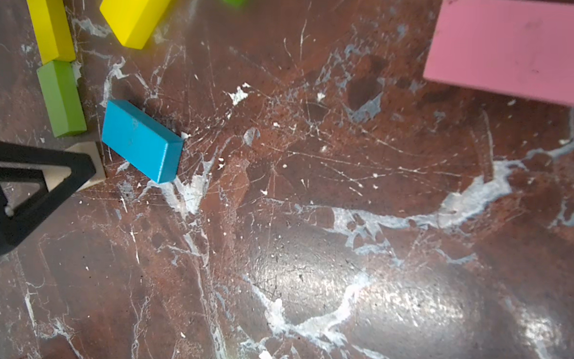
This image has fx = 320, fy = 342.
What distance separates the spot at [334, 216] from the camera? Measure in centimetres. 17.6 centimetres.
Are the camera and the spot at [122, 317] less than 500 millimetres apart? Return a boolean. True
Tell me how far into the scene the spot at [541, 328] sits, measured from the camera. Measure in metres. 0.136 metres.
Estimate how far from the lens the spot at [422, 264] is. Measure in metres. 0.157 metres.
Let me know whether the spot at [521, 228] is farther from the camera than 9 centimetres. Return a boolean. True
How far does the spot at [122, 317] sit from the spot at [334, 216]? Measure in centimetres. 22.7 centimetres.
